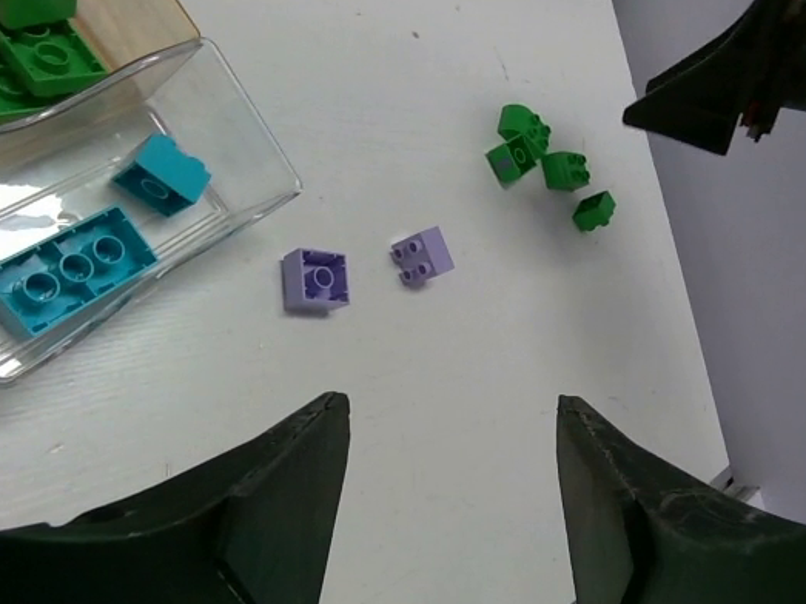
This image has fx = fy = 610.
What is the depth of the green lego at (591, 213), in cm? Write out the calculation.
Real size ~ 4.4 cm
Opposite edges: (573, 220), (615, 204)
Size in the image = sqrt((615 - 573)**2 + (220 - 204)**2) = 45 px
Depth = focal length * real size / size in the image = 610 * 4.4 / 45 = 59.6 cm
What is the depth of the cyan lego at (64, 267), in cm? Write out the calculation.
Real size ~ 3.2 cm
Opposite edges: (48, 239), (85, 304)
Size in the image = sqrt((85 - 48)**2 + (304 - 239)**2) = 75 px
Depth = focal length * real size / size in the image = 610 * 3.2 / 75 = 26.0 cm
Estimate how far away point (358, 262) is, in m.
0.403
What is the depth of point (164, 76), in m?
0.288
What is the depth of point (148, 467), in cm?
29.0
